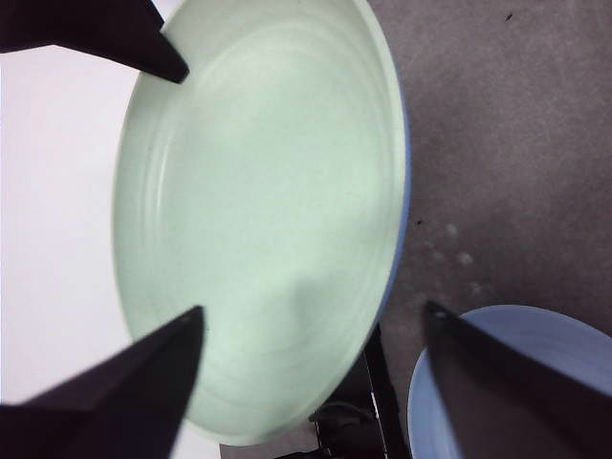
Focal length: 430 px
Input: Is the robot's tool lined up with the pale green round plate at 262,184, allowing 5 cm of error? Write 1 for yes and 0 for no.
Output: 1
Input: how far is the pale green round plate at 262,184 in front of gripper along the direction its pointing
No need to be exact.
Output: I'd say 3 in.
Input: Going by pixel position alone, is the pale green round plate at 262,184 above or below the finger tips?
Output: The pale green round plate at 262,184 appears above the finger tips in the frame.
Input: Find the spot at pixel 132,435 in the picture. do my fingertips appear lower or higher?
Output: In the picture, the fingertips appear higher than the spot at pixel 132,435.
